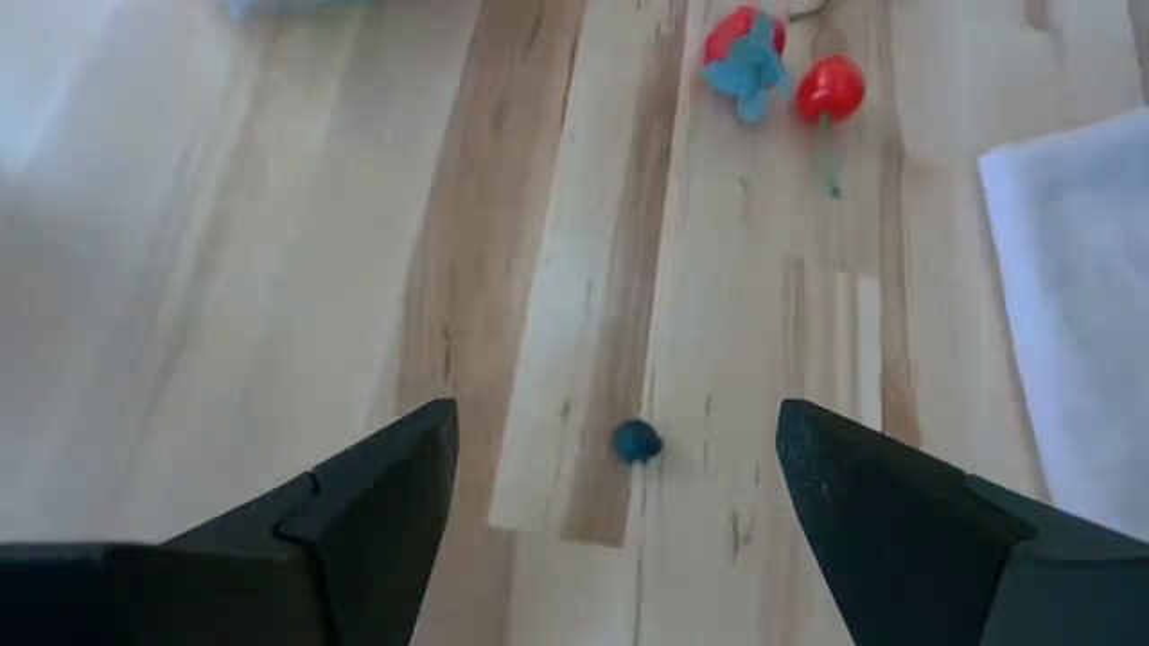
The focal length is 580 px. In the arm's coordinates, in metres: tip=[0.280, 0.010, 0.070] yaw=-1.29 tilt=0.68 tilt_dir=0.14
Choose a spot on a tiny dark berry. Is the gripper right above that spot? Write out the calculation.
Tiny dark berry: at (636, 440)
Spot straight below the gripper: (582, 471)
Error right in the image ≈ 0.016 m
Error up in the image ≈ 0.009 m
Image right, in the arm's axes = (cos(yaw), sin(yaw)) = (cos(-1.29), sin(-1.29)) = (0.277, -0.961)
Image up, in the arm's axes = (-sin(yaw), cos(yaw)) = (0.961, 0.277)
Move = error right · image right + error up · image up = 0.016 · (0.277, -0.961) + 0.009 · (0.961, 0.277) = (0.013, -0.013) m
Target = tip + move = (0.280, 0.010) + (0.013, -0.013) = (0.293, -0.003) m
Length of the move = √(0.013² + (-0.013)²) = 0.018 m
Lined up (within 0.02 m)? 0.018 < 0.02, so yes
